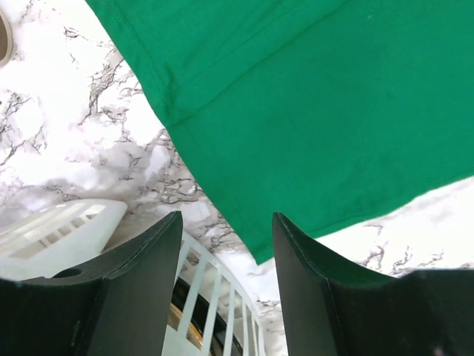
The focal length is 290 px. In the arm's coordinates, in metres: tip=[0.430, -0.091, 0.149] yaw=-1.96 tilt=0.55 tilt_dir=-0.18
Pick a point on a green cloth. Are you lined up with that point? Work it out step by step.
Green cloth: at (320, 111)
Where the gripper would land: (250, 157)
Gap right in the image ≈ 0.060 m
Gap up in the image ≈ 0.042 m
Image right, in the arm's axes = (cos(yaw), sin(yaw)) = (cos(-1.96), sin(-1.96)) = (-0.379, -0.925)
Image up, in the arm's axes = (-sin(yaw), cos(yaw)) = (0.925, -0.379)
Move = gap right · image right + gap up · image up = 0.060 · (-0.379, -0.925) + 0.042 · (0.925, -0.379) = (0.016, -0.071) m
Target = tip + move = (0.430, -0.091) + (0.016, -0.071) = (0.446, -0.162) m
Distance to move = √(0.016² + (-0.071)²) = 0.073 m
Lined up (within 0.02 m)? 0.073 ≥ 0.02, so no
